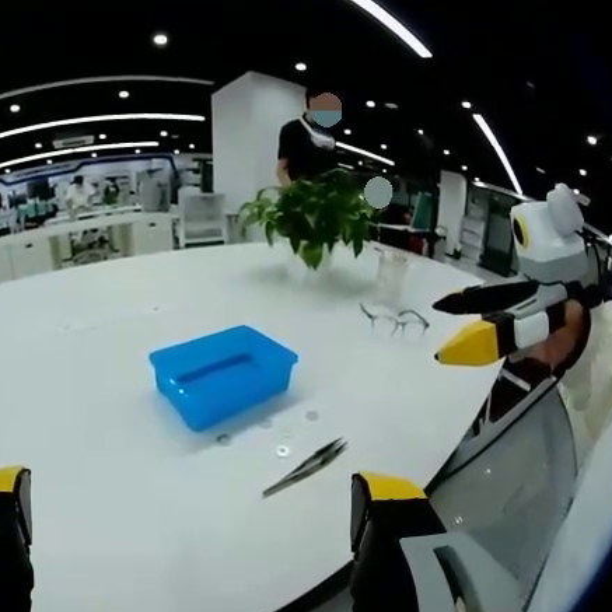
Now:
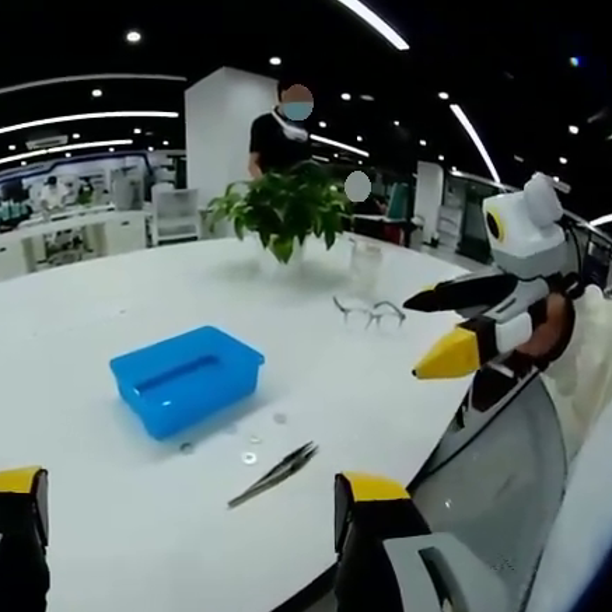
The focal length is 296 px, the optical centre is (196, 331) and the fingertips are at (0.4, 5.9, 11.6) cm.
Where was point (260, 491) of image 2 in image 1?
[292, 483]
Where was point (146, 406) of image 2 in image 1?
[184, 399]
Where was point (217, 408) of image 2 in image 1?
[253, 403]
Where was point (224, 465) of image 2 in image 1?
[259, 457]
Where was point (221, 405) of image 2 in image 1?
[257, 400]
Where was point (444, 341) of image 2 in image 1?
[466, 329]
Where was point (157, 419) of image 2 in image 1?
[195, 411]
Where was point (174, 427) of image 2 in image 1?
[212, 419]
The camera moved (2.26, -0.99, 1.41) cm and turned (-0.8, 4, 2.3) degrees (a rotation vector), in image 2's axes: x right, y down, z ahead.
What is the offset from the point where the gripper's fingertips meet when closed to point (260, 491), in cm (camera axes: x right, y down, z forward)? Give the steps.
In image 1: (292, 483)
Lens distortion: significant, but it mostly cancels in the depth
Corrected for the turn = (292, 483) rotated by (0.8, -4, -2.3) degrees = (275, 471)
Parallax in y = 471 - 491 = -20 px
Pixels from centre = 471 - 331 = 140 px
Depth = (focal length * move down - pixels from centre * move ahead) / parallax = (296 * (-0.99) - 140 * 1.41) / (-20) = (-293.04 - 197.4) / (-20) = -490.44 / (-20) = 24.5 cm
Right of the camera ≈ 6.1 cm
Down from the camera ≈ 15.1 cm
Offset = (right, down, depth) - fingertips = (6.1, 15.1, 24.5) - (0.4, 5.9, 11.6) = (5.7, 9.2, 12.9) cm
Between the fingers? no
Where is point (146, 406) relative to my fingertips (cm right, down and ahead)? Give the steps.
In image 1: (184, 399)
Lens distortion: too large to triangulate
Depth by eye ≈ 29.5 cm
Right of the camera ≈ -5.1 cm
Down from the camera ≈ 7.7 cm
Offset = (right, down, depth) - fingertips = (-5.1, 7.7, 29.5) - (0.4, 5.9, 11.6) = (-5.5, 1.8, 17.9) cm
Between the fingers? no
